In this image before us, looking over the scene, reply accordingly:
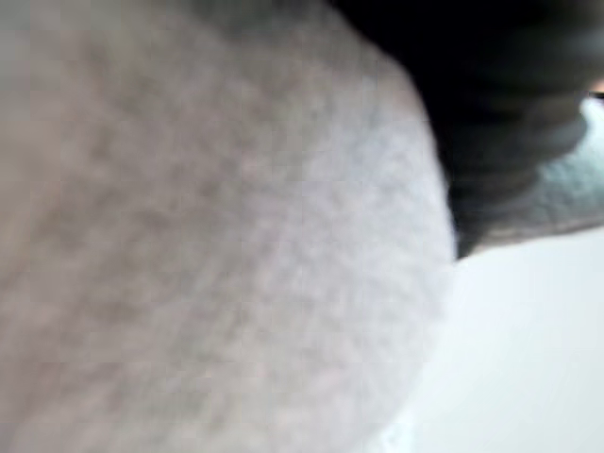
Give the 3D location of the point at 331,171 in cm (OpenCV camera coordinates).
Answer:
(0.4, -1.2, 5.3)

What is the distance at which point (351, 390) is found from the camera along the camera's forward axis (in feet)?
0.21

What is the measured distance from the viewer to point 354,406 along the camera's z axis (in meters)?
0.06

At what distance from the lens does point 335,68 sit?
5.2 cm

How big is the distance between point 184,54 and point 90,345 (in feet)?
0.15

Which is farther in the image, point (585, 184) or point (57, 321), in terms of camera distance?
point (585, 184)

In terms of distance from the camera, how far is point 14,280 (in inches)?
1.43

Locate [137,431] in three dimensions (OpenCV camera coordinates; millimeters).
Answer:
(-26, 29, 43)

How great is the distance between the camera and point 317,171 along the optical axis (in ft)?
0.19

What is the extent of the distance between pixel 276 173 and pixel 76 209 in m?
0.03

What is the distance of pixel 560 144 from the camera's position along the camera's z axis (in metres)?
0.06

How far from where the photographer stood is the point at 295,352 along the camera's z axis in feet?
0.18

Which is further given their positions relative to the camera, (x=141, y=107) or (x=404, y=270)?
(x=404, y=270)

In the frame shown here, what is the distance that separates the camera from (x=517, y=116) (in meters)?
0.05

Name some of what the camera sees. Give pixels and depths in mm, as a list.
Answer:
- grey fabric (207,245): 48 mm

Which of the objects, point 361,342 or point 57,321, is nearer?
point 57,321

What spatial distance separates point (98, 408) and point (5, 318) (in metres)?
0.02
